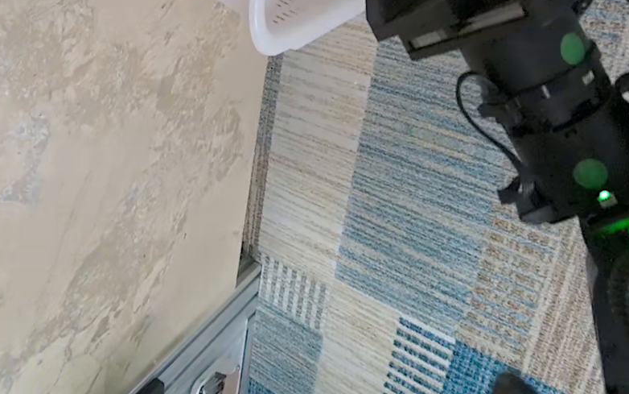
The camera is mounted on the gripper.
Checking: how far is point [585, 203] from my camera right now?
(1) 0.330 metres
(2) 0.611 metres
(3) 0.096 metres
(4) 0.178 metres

1

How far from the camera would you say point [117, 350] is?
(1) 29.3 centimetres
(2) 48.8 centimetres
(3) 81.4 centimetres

2

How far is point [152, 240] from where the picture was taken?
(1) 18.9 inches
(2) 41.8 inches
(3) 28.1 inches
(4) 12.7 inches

1

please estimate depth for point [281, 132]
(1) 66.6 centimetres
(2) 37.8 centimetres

1

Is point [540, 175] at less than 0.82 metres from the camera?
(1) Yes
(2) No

1

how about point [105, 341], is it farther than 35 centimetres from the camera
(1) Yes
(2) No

1

